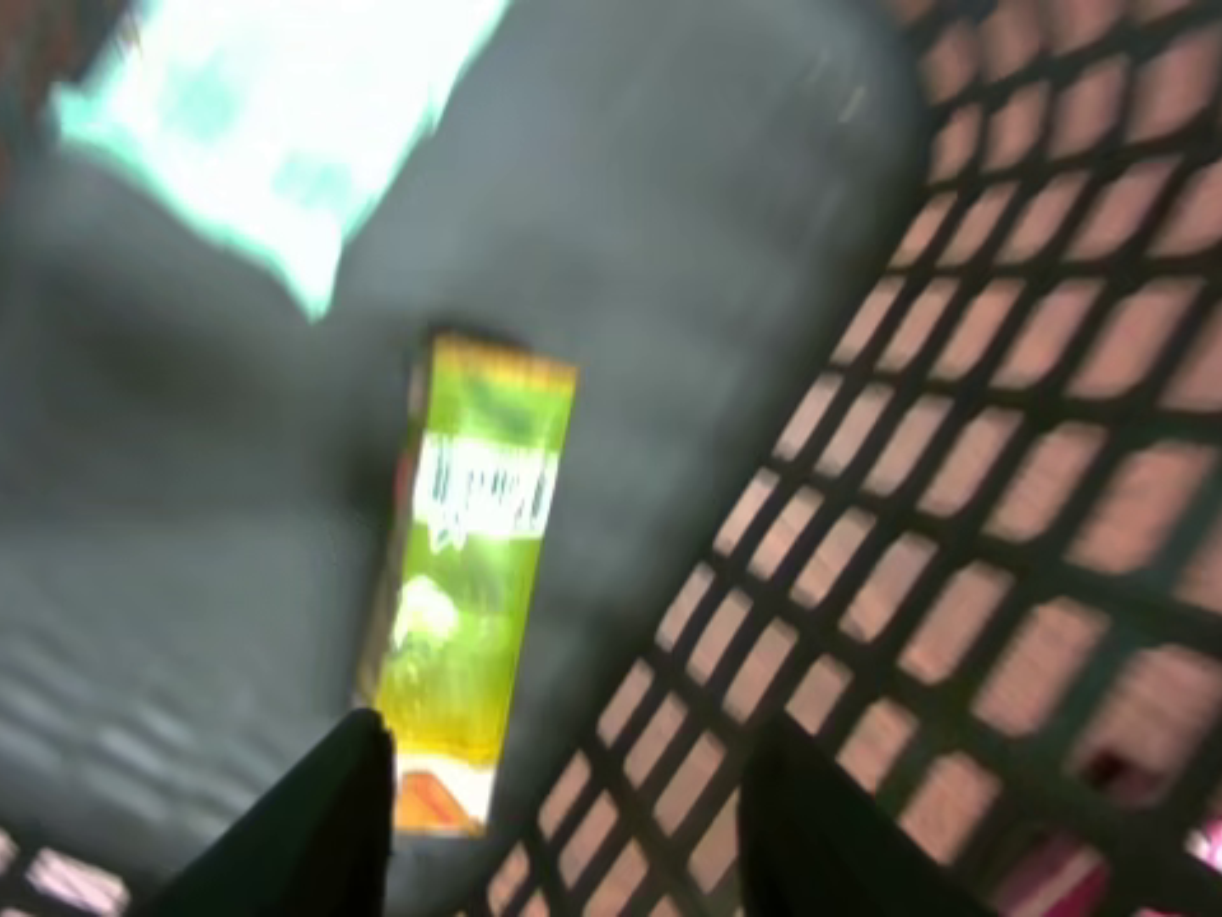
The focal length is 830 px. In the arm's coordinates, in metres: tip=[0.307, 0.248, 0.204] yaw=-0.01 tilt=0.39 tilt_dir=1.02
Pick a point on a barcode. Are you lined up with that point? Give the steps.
Barcode: pixel (484, 482)
Going straight down, the gripper lands at: (451, 532)
Error right in the image ≈ 0.009 m
Error up in the image ≈ 0.012 m
Image right, in the arm's axes = (cos(yaw), sin(yaw)) = (cos(-0.01), sin(-0.01)) = (1.000, -0.010)
Image up, in the arm's axes = (-sin(yaw), cos(yaw)) = (0.010, 1.000)
Move = error right × image right + error up × image up = 0.009 × (1.000, -0.010) + 0.012 × (0.010, 1.000) = (0.009, 0.012) m
Target = tip + move = (0.307, 0.248) + (0.009, 0.012) = (0.316, 0.260) m
Distance to move = √(0.009² + 0.012²) = 0.015 m
Lined up (within 0.02 m)? 0.015 < 0.02, so yes
